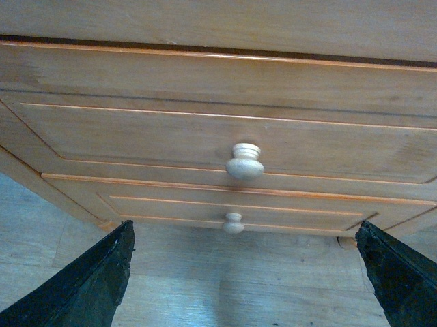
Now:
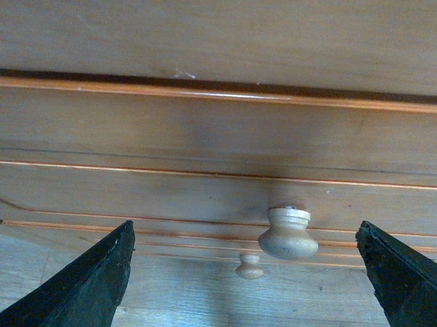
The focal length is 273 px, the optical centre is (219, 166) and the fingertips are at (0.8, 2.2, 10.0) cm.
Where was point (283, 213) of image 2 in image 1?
[241, 146]
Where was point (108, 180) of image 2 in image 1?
[127, 121]
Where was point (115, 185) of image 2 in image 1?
[131, 126]
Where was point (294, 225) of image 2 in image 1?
[248, 154]
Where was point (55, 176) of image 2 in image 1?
[94, 118]
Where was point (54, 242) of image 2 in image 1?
[75, 204]
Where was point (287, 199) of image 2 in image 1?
[243, 136]
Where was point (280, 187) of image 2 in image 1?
[236, 124]
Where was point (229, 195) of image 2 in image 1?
[206, 134]
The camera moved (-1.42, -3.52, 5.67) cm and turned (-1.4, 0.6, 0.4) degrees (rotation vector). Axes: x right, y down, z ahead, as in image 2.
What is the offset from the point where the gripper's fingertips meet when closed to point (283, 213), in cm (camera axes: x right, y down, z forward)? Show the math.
Match in image 1: (241, 146)
Lens distortion: small
Corrected for the turn = (241, 146) rotated by (1.4, -0.6, -0.4) degrees = (238, 139)
Shift in y = 139 - 213 = -74 px
Pixels from centre = 139 - 166 = -27 px
Depth = (focal length · move down - pixels from centre · move ahead) / shift = (273 · (-3.52) - (-27) · 5.67) / (-74) = (-960.96 - (-153.09)) / (-74) = -807.87 / (-74) = 10.9 cm
Right of the camera = (x - centre x) · depth / focal length = (283 - 219) · 10.9 / 273 = 2.6 cm
Down from the camera = (y - centre y) · depth / focal length = (213 - 166) · 10.9 / 273 = 1.9 cm
From the fingertips = (right, down, depth) - fingertips = (2.6, 1.9, 10.9) - (0.8, 2.2, 10.0) = (1.8, -0.3, 0.9) cm
Between the fingers? maybe
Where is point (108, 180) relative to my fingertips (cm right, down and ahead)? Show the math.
Match in image 1: (127, 121)
Lens distortion: small
Corrected for the turn = (127, 121) rotated by (1.4, -0.6, -0.4) degrees = (123, 115)
Shift in y = 115 - 180 = -65 px
Pixels from centre = 115 - 166 = -51 px
Depth = (focal length · move down - pixels from centre · move ahead) / shift = (273 · (-3.52) - (-51) · 5.67) / (-65) = (-960.96 - (-289.17)) / (-65) = -671.79 / (-65) = 10.3 cm
Right of the camera = (x - centre x) · depth / focal length = (108 - 219) · 10.3 / 273 = -4.2 cm
Down from the camera = (y - centre y) · depth / focal length = (180 - 166) · 10.3 / 273 = 0.5 cm
From the fingertips = (right, down, depth) - fingertips = (-4.2, 0.5, 10.3) - (0.8, 2.2, 10.0) = (-5.0, -1.7, 0.3) cm
Between the fingers? maybe
